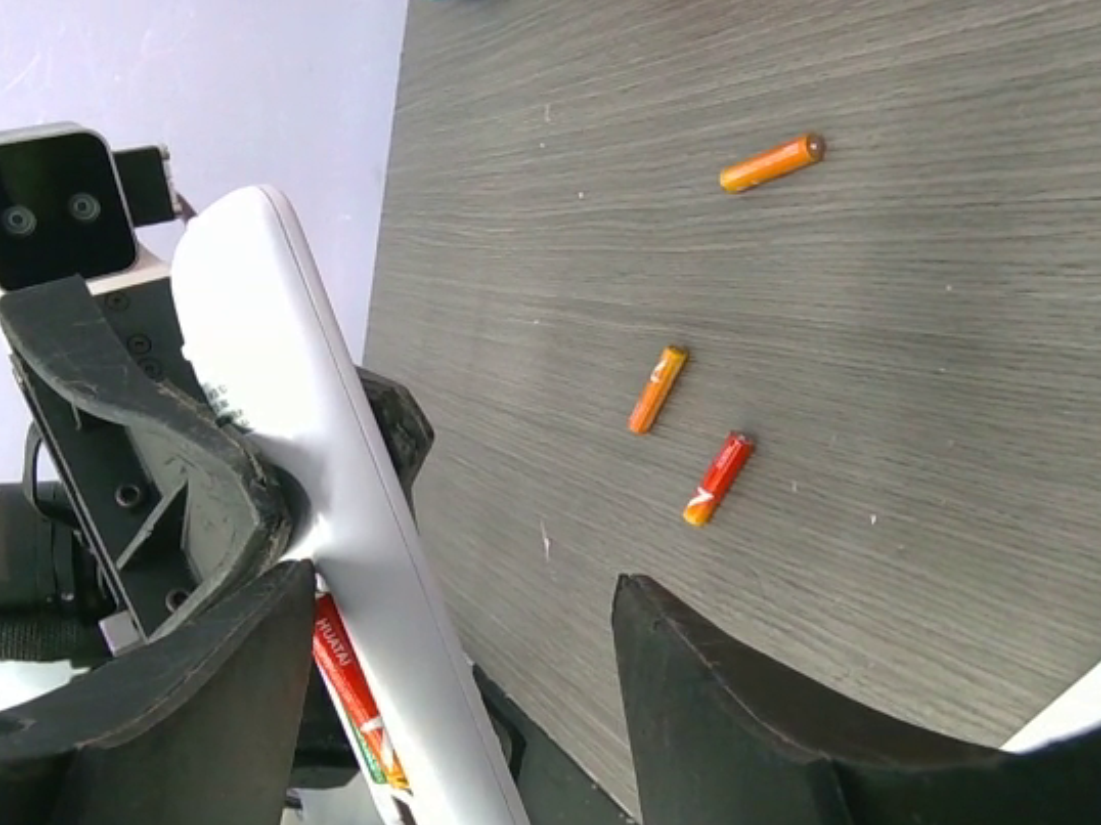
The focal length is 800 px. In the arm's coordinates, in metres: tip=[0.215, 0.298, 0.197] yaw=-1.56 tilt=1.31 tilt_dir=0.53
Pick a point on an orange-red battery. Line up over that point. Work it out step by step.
Orange-red battery: pixel (336, 654)
Going straight down, the gripper lands at: (1008, 587)
Error right in the image ≈ -0.014 m
Error up in the image ≈ -0.013 m
Image right, in the arm's axes = (cos(yaw), sin(yaw)) = (cos(-1.56), sin(-1.56)) = (0.011, -1.000)
Image up, in the arm's axes = (-sin(yaw), cos(yaw)) = (1.000, 0.011)
Move = error right × image right + error up × image up = -0.014 × (0.011, -1.000) + (-0.013) × (1.000, 0.011) = (-0.013, 0.014) m
New position = tip + move = (0.215, 0.298) + (-0.013, 0.014) = (0.202, 0.312) m
Distance to move = √((-0.013)² + 0.014²) = 0.019 m
Already lined up (within 0.02 m)? 0.019 < 0.02, so yes
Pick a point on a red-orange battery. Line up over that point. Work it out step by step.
Red-orange battery: pixel (735, 449)
Going straight down, the gripper lands at: (1008, 587)
Error right in the image ≈ -0.092 m
Error up in the image ≈ 0.054 m
Image right, in the arm's axes = (cos(yaw), sin(yaw)) = (cos(-1.56), sin(-1.56)) = (0.011, -1.000)
Image up, in the arm's axes = (-sin(yaw), cos(yaw)) = (1.000, 0.011)
Move = error right × image right + error up × image up = -0.092 × (0.011, -1.000) + 0.054 × (1.000, 0.011) = (0.053, 0.093) m
New position = tip + move = (0.215, 0.298) + (0.053, 0.093) = (0.268, 0.391) m
Distance to move = √(0.053² + 0.093²) = 0.107 m
Already lined up (within 0.02 m)? 0.107 ≥ 0.02, so no
